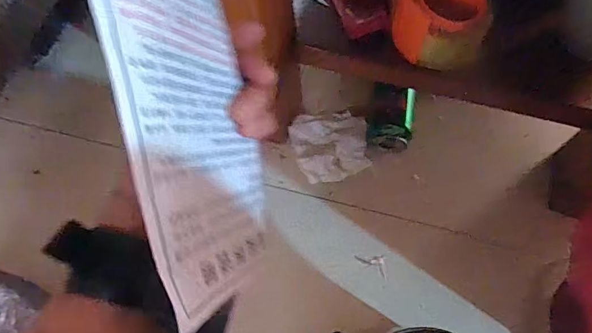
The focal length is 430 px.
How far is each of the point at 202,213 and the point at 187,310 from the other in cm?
4.5

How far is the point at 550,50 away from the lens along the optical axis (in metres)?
0.53

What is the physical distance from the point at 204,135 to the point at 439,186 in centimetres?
48.3

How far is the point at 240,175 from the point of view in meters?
0.25

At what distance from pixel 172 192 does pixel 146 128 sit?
2.7cm

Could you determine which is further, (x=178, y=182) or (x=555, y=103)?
(x=555, y=103)

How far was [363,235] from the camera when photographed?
0.60 m

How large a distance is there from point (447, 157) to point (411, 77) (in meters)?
0.13

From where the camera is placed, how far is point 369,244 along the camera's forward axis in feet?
1.96

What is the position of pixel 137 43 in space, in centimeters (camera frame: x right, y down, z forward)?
(-6.2, -4.8, 17.6)

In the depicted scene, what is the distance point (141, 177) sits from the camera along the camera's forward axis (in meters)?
0.17

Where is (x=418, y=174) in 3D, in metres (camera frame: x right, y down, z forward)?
(0.183, 0.013, 0.637)

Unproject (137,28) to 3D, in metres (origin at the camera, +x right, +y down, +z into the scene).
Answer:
(-0.062, -0.055, 0.178)

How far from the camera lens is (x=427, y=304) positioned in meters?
0.55

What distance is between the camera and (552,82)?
536 millimetres

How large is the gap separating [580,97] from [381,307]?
1.217 ft

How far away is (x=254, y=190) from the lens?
259mm

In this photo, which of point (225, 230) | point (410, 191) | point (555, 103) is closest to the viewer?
point (225, 230)

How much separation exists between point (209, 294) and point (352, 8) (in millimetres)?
471

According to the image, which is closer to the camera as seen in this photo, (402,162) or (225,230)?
(225,230)

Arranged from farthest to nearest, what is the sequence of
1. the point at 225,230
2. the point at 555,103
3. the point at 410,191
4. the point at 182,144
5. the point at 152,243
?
1. the point at 410,191
2. the point at 555,103
3. the point at 225,230
4. the point at 182,144
5. the point at 152,243

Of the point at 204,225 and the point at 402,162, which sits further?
the point at 402,162

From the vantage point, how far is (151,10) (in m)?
0.19
